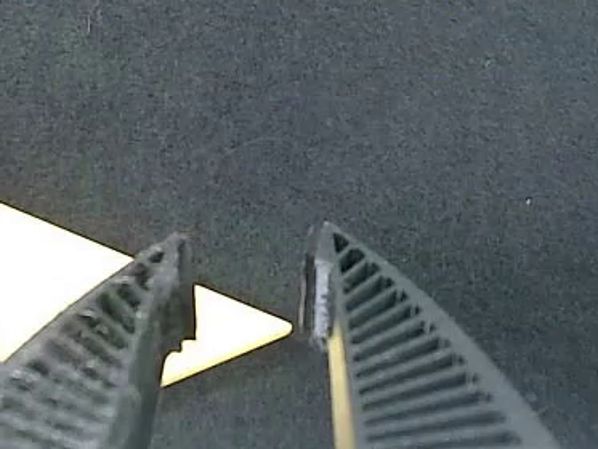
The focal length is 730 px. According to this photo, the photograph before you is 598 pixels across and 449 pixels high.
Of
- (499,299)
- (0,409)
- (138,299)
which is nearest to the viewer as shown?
(0,409)

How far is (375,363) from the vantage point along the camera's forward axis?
10.3 centimetres

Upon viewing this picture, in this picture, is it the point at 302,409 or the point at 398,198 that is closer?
the point at 302,409

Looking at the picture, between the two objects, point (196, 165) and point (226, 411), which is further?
point (196, 165)

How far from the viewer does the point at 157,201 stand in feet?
0.664

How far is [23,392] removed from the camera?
93 mm

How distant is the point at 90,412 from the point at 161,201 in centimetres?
11.6

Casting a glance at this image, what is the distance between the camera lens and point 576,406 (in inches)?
7.80

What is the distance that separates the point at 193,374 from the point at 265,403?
0.019 meters

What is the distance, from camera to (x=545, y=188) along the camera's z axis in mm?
221

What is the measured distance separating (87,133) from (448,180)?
107mm

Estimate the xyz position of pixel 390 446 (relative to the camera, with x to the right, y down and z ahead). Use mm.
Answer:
(11, 26, 89)

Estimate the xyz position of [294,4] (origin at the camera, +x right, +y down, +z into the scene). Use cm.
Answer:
(-0.1, -7.2, 23.4)

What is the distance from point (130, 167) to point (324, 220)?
0.188 feet

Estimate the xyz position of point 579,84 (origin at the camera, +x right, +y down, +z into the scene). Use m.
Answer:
(0.089, -0.045, 0.237)

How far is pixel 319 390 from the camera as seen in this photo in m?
0.190

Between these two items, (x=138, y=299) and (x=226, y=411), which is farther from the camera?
(x=226, y=411)

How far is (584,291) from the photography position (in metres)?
0.211

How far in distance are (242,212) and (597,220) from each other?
0.103 metres

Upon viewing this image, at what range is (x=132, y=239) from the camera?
19.7 cm

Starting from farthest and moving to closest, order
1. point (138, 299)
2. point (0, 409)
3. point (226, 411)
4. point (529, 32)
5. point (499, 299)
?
point (529, 32), point (499, 299), point (226, 411), point (138, 299), point (0, 409)

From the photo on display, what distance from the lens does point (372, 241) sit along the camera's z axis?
0.680 feet

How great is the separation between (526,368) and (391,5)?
12.0 centimetres
